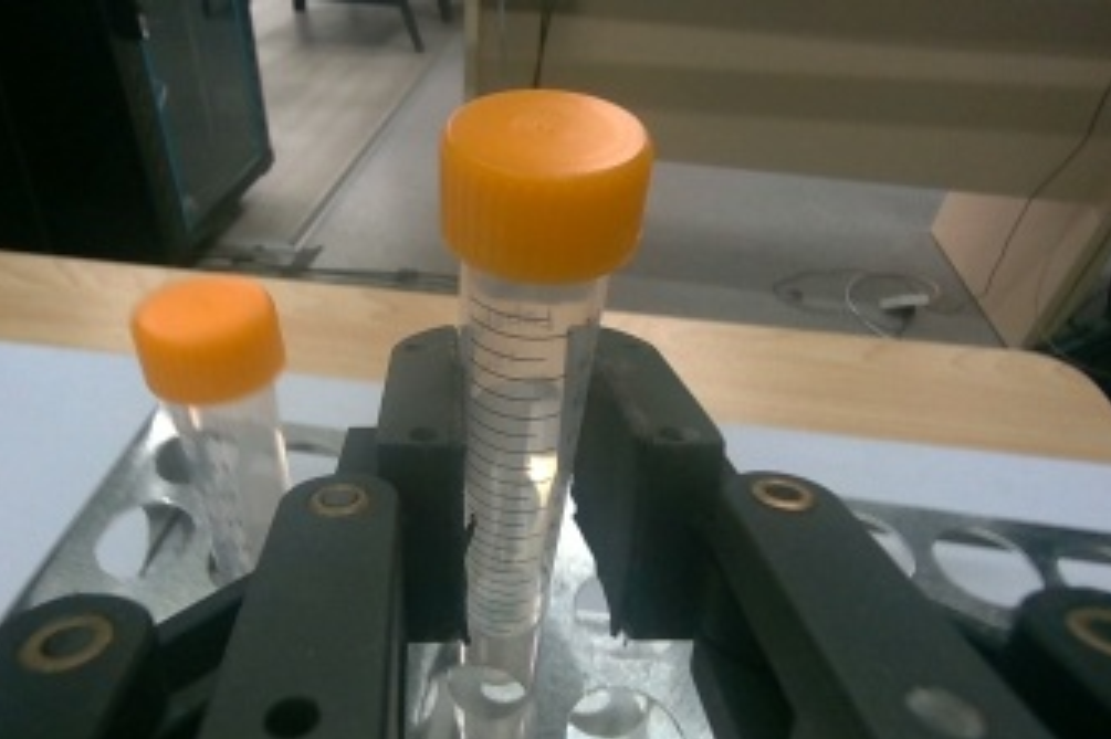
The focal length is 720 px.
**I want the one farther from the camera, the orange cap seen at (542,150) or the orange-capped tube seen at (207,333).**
Probably the orange-capped tube.

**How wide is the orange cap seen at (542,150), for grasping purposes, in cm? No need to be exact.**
I'd estimate 2 centimeters.

